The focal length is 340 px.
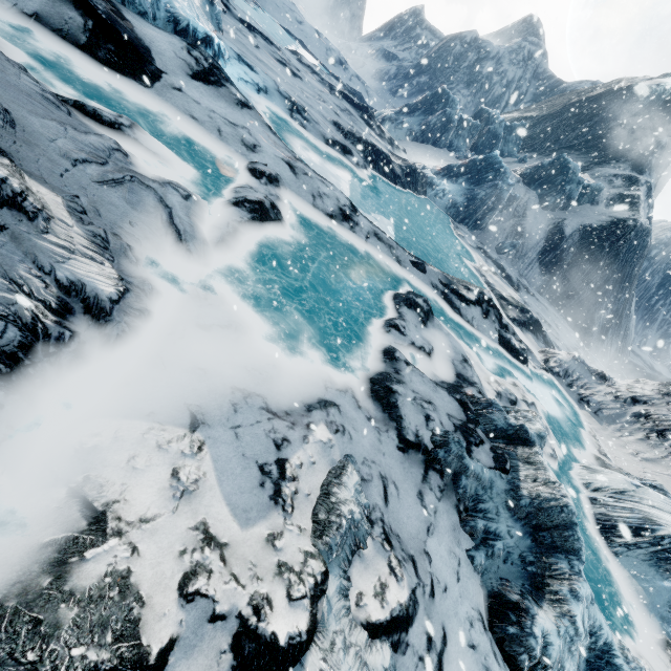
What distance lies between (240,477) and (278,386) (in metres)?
1.48

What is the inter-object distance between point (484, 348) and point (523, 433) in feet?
20.5

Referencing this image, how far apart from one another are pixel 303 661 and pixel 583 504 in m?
9.33

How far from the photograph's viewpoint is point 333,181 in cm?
1384

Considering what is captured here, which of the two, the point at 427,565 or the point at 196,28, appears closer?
the point at 427,565

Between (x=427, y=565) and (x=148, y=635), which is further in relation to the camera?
(x=427, y=565)

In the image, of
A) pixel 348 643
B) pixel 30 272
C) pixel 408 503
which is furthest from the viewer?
pixel 408 503

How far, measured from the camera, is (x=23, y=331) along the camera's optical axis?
2916 mm

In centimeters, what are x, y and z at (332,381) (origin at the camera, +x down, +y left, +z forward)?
(74, 4, 541)

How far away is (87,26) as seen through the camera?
274 inches

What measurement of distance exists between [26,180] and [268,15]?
60.8 m

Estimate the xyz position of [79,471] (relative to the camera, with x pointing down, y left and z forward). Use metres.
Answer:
(1.13, 2.13, 2.78)

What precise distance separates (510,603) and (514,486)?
1611 mm

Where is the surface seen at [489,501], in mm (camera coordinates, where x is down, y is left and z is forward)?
(2595, -2398, 5238)

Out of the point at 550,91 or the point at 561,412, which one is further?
the point at 550,91

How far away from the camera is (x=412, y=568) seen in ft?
12.4

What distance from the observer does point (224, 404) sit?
3.86 metres

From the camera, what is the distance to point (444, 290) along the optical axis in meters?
12.3

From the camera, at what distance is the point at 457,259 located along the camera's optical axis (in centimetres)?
1980

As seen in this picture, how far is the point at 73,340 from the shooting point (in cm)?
327

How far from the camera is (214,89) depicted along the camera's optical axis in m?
9.49

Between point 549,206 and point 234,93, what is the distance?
34.5 metres

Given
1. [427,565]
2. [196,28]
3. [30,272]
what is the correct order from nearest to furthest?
[30,272], [427,565], [196,28]
